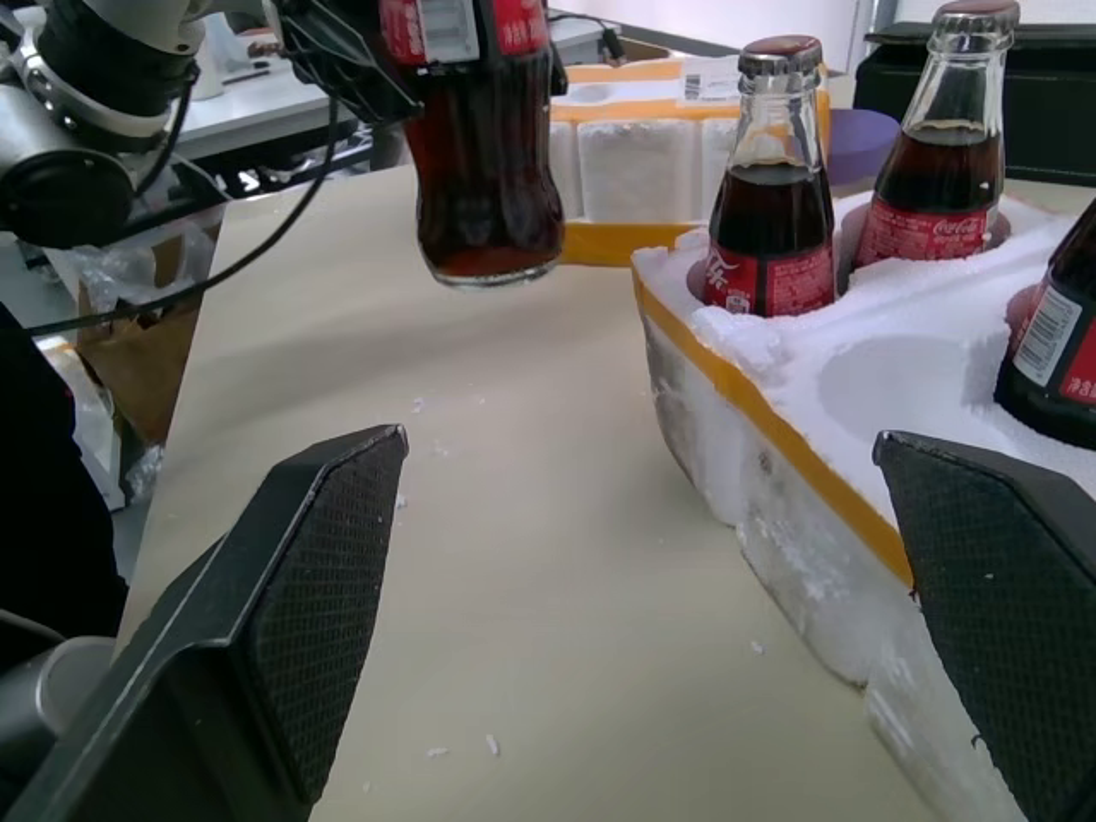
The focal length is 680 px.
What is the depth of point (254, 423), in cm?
41.8
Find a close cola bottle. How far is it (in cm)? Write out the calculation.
Pixel: (942, 178)
Opposite edges: (902, 124), (1002, 153)
Apparent size = sqrt((1002 - 902)^2 + (153 - 124)^2) = 104 px
Actual size ≈ 4.0 cm
Depth = focal length * actual size / apparent size = 680 * 4.0 / 104 = 26.2 cm
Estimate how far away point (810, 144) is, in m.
0.239
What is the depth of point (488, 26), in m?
0.226
